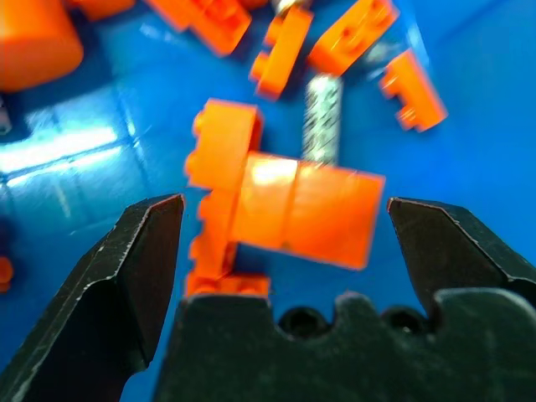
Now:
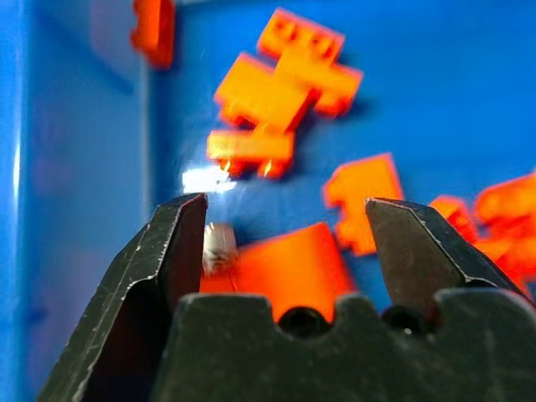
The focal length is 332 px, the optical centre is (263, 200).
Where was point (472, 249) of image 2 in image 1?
on the gripper
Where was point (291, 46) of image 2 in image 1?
out of view
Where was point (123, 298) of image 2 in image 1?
on the gripper
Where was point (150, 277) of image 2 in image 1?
on the gripper
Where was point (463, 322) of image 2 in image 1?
on the gripper
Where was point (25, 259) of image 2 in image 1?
out of view
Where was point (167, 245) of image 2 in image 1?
on the gripper
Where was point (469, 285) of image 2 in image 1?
on the gripper
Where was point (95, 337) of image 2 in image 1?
on the gripper
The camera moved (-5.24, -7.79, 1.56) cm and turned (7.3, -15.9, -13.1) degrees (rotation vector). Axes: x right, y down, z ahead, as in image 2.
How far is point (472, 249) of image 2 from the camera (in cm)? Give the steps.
Match in image 1: it moves with the camera, so can't triangulate
Estimated depth ≈ 6.9 cm
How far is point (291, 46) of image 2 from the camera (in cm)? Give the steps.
Match in image 1: out of view, so can't triangulate
Estimated depth ≈ 12.7 cm
